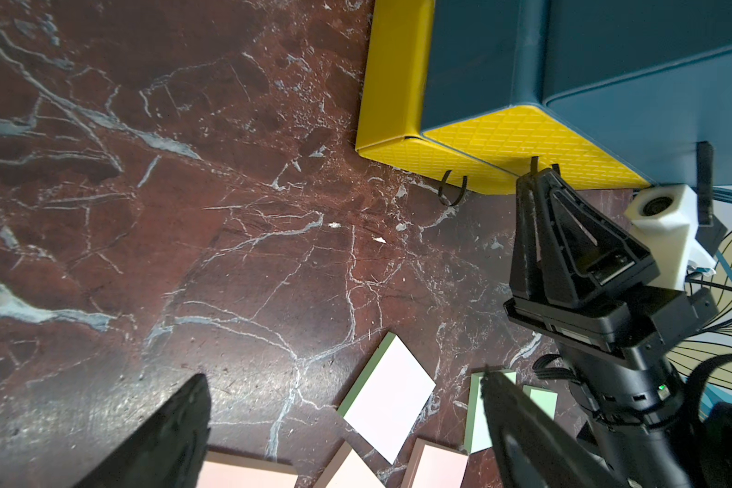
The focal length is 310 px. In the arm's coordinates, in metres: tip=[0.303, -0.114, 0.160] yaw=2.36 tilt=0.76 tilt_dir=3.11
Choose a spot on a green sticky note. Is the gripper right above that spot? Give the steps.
Green sticky note: at (478, 440)
Going straight down, the gripper lands at: (227, 291)
Offset right in the image ≈ 0.269 m
Offset up in the image ≈ -0.188 m
Image right, in the arm's axes = (cos(yaw), sin(yaw)) = (cos(2.36), sin(2.36)) = (-0.710, 0.704)
Image up, in the arm's axes = (-sin(yaw), cos(yaw)) = (-0.704, -0.710)
Move = offset right × image right + offset up × image up = 0.269 × (-0.710, 0.704) + (-0.188) × (-0.704, -0.710) = (-0.059, 0.323) m
Goal = tip + move = (0.303, -0.114) + (-0.059, 0.323) = (0.244, 0.209) m
Length of the move = √((-0.059)² + 0.323²) = 0.328 m
Lined up (within 0.02 m)? 0.328 ≥ 0.02, so no
